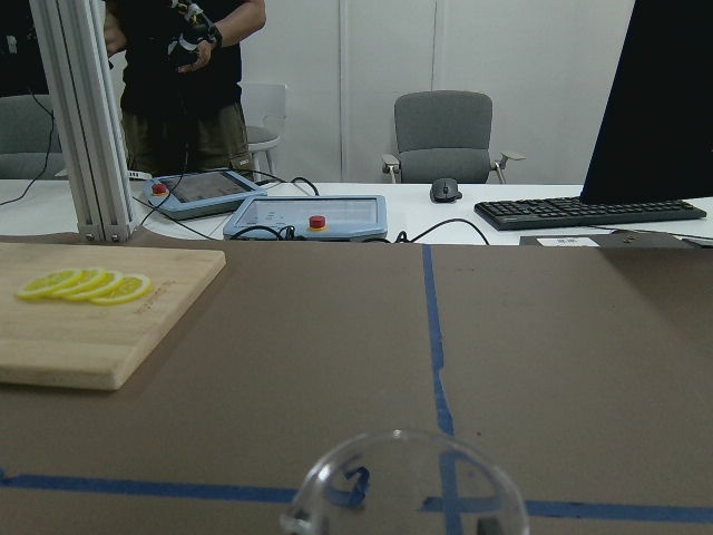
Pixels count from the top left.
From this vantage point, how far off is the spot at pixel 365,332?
45.6 cm.
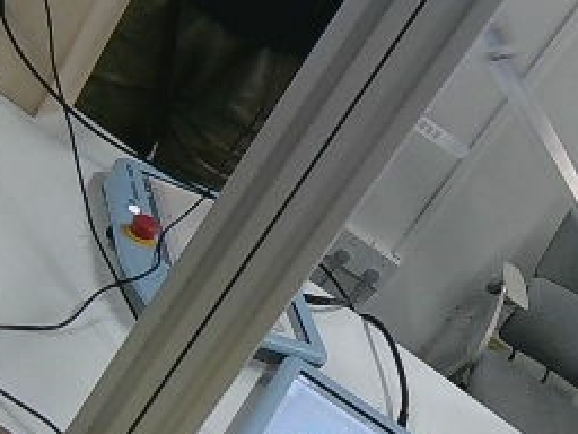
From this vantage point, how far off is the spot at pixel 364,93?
50.7 cm.
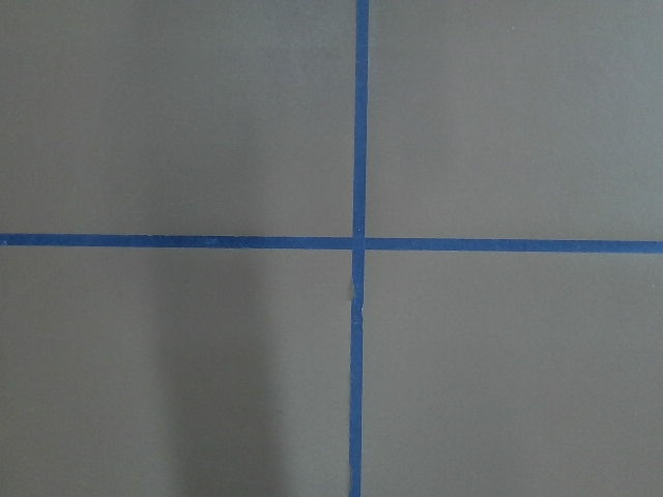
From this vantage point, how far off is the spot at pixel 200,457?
39.2 cm.
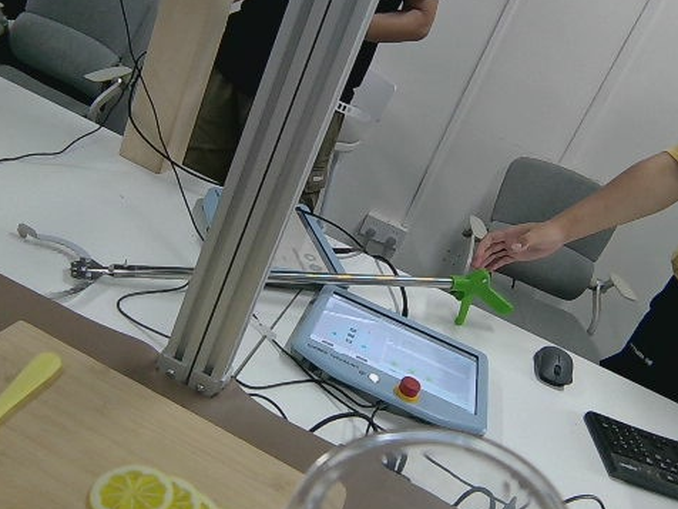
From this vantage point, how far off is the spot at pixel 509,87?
231.4 cm.
